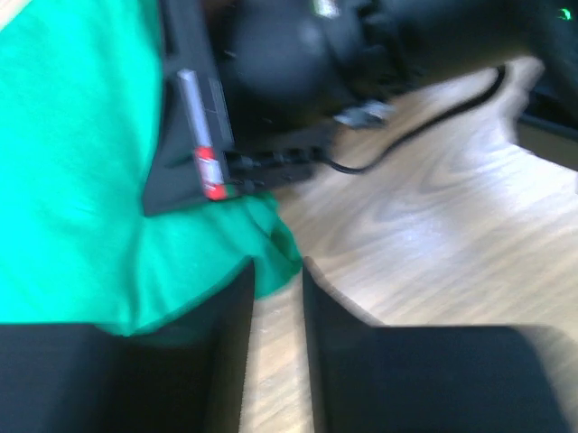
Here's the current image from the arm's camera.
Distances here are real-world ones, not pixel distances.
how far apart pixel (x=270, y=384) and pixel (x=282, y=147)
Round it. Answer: 16 cm.
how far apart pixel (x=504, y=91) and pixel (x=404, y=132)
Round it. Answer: 6 cm.
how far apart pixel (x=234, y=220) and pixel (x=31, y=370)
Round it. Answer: 17 cm.
